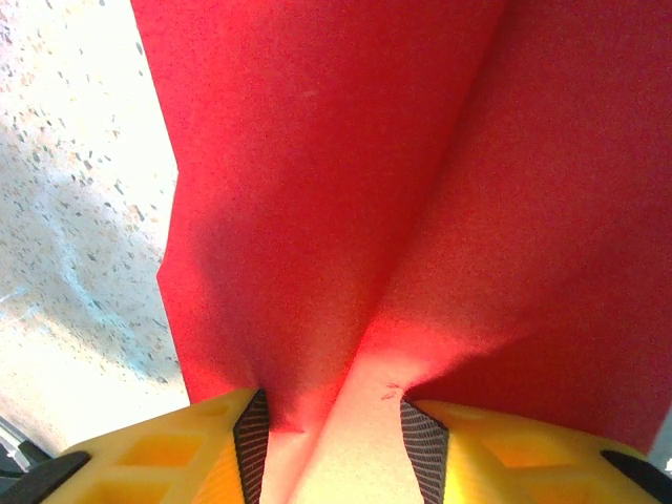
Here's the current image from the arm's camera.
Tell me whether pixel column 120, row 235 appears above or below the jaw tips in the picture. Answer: above
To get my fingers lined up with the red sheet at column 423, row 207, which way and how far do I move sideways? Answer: right 1.2 cm
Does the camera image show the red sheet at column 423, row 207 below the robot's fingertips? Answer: no
